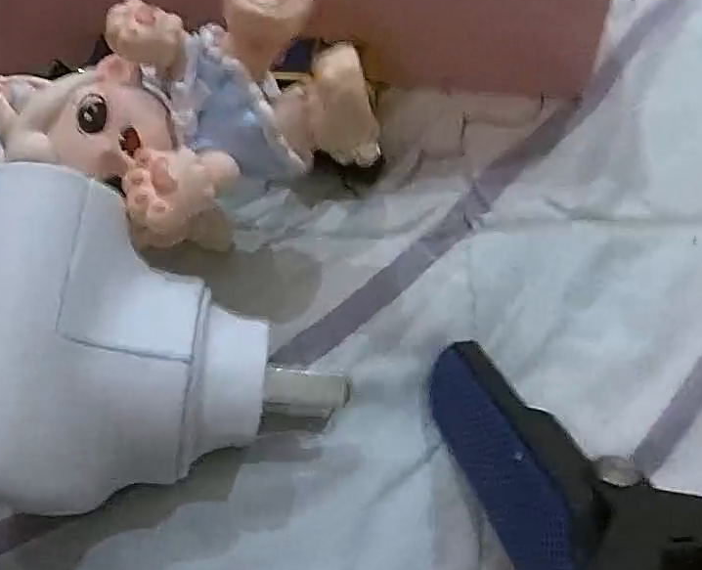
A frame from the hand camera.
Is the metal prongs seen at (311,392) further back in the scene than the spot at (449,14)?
No.
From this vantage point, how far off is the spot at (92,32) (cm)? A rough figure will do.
14cm.
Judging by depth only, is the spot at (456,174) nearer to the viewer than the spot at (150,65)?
No.
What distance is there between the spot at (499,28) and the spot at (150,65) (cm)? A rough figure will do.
8cm.
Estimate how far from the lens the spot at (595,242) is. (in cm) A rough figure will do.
13cm.
